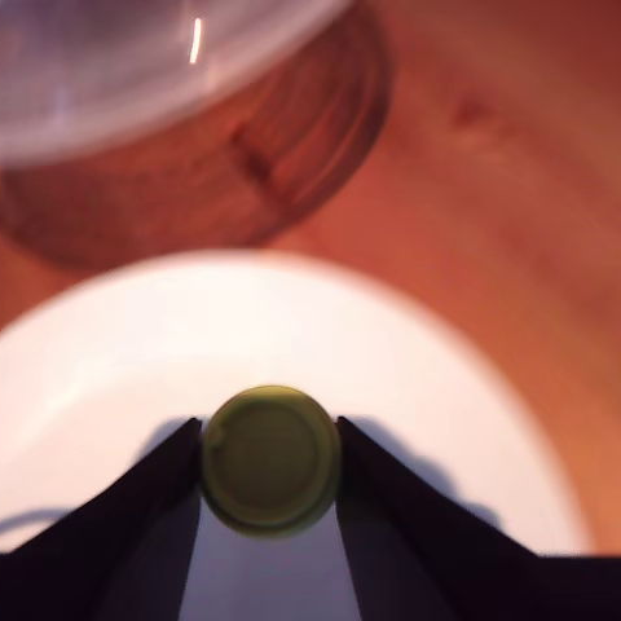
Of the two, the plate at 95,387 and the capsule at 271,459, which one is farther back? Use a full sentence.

Of the plate at 95,387 and the capsule at 271,459, the one with the larger depth is the plate.

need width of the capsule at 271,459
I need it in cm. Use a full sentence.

Edge to edge, the capsule at 271,459 spans 2.8 cm.

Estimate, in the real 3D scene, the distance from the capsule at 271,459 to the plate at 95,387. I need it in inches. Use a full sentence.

distance from the capsule at 271,459 to the plate at 95,387 is roughly 3.7 in

